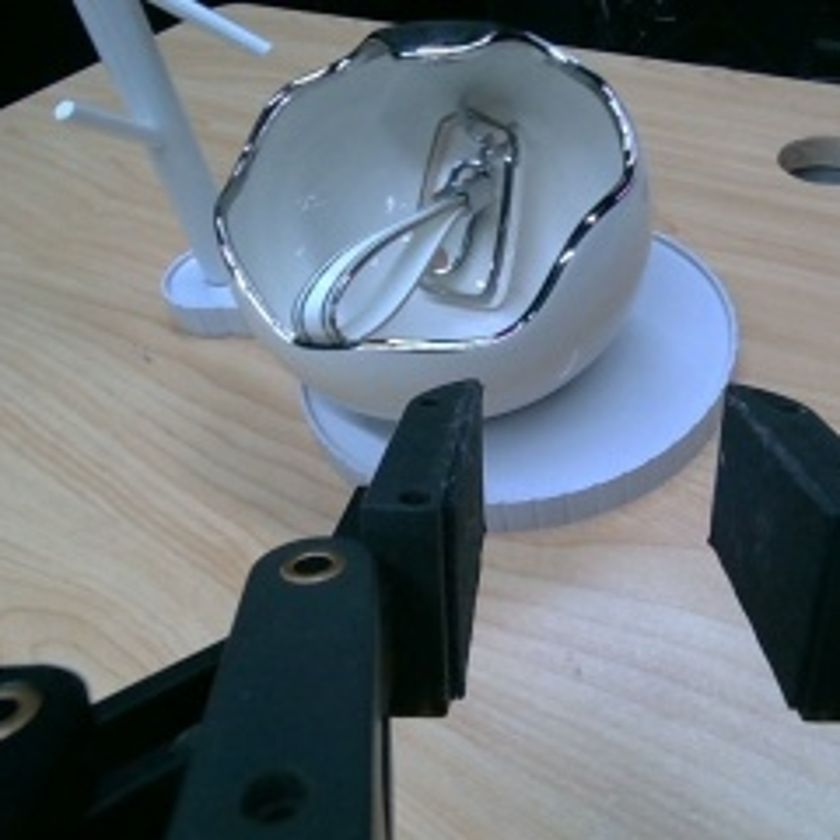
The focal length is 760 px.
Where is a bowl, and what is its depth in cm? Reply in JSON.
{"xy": [432, 225], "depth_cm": 24.4}
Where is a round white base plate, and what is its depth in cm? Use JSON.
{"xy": [586, 446], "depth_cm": 25.1}
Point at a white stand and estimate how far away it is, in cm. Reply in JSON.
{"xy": [155, 127], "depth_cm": 28.6}
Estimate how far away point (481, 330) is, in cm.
28.4
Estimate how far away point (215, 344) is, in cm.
33.1
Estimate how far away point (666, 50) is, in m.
1.755
